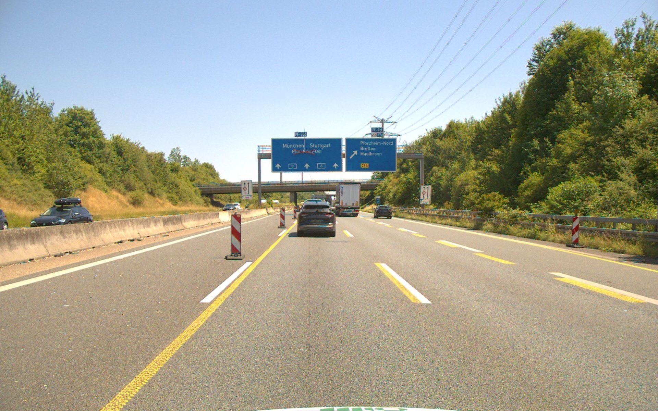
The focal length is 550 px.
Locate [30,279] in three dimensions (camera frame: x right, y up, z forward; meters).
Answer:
(-5.92, -1.44, 10.78)

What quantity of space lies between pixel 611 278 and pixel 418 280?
436 cm

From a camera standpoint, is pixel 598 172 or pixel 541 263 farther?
pixel 598 172

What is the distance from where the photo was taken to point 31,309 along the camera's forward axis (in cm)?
785

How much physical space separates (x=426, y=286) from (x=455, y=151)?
2765 inches

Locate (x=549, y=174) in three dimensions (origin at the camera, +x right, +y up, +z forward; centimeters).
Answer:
(1362, 168, 3505)

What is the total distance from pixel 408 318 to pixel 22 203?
59.3 metres

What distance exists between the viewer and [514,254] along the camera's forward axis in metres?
17.9

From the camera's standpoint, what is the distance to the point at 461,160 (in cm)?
6527

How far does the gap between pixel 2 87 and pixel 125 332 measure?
72.2 meters

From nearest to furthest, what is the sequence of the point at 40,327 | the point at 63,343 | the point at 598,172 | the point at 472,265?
the point at 63,343
the point at 40,327
the point at 472,265
the point at 598,172

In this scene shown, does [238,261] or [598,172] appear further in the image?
[598,172]

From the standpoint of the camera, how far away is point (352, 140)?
72.6m

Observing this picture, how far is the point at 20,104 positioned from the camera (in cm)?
6651

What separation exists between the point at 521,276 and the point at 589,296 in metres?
2.52

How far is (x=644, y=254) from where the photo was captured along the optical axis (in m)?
18.5

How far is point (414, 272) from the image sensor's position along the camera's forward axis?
12.5 meters

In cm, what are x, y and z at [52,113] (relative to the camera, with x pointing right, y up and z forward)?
(-4045, 1211, 7944)

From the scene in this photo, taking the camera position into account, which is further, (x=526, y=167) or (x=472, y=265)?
(x=526, y=167)

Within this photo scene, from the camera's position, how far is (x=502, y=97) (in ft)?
206

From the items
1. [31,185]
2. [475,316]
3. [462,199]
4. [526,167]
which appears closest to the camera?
[475,316]

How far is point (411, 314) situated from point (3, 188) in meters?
59.3

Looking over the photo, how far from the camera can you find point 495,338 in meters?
6.53
